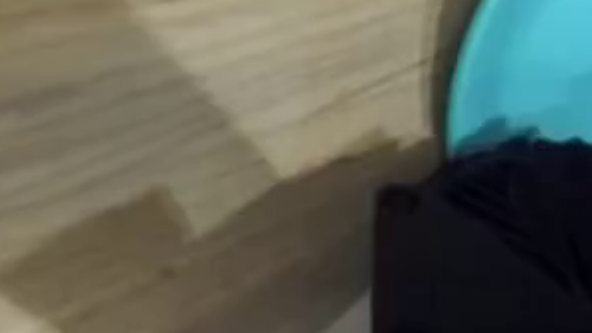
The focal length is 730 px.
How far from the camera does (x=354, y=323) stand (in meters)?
0.184

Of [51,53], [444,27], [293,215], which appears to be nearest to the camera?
[51,53]

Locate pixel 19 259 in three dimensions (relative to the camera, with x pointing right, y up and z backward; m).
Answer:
(-0.044, -0.015, -0.123)

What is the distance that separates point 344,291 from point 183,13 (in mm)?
81

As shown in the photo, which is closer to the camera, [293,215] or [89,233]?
[89,233]

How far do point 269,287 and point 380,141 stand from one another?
4.3 centimetres

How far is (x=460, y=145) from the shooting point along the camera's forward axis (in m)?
0.200

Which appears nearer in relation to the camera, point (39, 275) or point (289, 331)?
point (39, 275)

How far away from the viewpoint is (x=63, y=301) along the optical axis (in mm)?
130

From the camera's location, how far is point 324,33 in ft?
0.510

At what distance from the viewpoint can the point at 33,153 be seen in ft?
0.395

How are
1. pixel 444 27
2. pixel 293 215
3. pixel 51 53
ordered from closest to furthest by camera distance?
1. pixel 51 53
2. pixel 293 215
3. pixel 444 27

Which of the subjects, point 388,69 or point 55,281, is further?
point 388,69

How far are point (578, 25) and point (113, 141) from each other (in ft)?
0.438

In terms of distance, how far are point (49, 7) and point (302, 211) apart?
71 mm

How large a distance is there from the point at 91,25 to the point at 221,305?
0.209 feet

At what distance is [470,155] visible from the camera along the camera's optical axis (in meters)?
0.195

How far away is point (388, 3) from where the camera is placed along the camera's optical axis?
0.167 m

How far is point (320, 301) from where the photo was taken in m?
0.174

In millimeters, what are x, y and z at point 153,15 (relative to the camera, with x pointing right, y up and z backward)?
(-25, 27, -128)

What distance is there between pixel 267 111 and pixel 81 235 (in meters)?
0.044

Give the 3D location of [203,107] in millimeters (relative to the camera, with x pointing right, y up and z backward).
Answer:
(-17, 11, -140)

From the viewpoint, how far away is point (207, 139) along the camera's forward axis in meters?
0.142
